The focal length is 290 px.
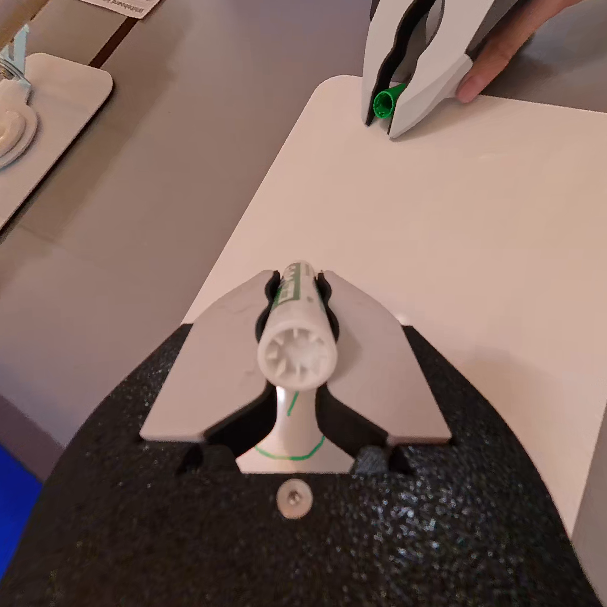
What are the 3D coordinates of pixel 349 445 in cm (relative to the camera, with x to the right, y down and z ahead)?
(1.1, 3.5, 7.2)

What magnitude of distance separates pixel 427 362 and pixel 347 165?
6.92 inches

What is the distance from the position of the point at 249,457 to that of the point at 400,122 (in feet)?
0.76

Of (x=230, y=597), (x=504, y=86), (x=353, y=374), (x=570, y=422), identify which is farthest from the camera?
(x=504, y=86)

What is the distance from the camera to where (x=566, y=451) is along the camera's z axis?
0.14 meters

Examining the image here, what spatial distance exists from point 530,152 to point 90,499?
0.865 ft

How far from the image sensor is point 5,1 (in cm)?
17.8

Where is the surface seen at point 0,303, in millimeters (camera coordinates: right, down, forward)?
(-255, -1, 239)

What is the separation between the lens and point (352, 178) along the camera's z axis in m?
0.21

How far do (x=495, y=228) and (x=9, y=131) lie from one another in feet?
1.46

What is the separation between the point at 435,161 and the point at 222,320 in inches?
7.37

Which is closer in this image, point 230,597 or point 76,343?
point 230,597

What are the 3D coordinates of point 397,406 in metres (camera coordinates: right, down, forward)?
(0.022, 0.024, 0.069)

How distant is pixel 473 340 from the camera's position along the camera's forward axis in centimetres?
16.5

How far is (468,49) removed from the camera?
0.16 m

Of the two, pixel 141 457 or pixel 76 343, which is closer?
pixel 141 457

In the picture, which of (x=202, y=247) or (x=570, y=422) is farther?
(x=202, y=247)

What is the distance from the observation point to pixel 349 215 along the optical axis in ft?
0.66

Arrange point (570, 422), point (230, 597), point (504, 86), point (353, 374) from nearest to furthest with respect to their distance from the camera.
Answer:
point (230, 597), point (353, 374), point (570, 422), point (504, 86)

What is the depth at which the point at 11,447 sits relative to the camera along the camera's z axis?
7.86 inches

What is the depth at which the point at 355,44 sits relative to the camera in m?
0.24

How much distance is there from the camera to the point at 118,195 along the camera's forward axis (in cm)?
24.8

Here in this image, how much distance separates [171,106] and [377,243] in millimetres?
238
